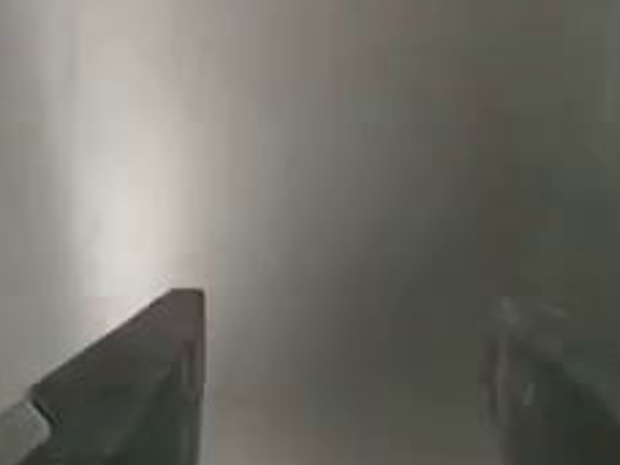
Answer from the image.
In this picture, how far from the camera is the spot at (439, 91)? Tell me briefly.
Looks like 16.4 centimetres.
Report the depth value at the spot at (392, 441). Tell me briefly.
It's 16.5 centimetres away.
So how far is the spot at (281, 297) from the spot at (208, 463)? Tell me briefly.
Roughly 3.4 centimetres in a straight line.
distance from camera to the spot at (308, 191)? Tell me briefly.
The depth is 16.6 centimetres.
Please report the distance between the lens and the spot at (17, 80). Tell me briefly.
About 17.1 centimetres from the camera.
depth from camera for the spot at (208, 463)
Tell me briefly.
Roughly 16.8 centimetres.
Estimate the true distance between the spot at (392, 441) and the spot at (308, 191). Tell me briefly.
Somewhere around 4.9 centimetres.
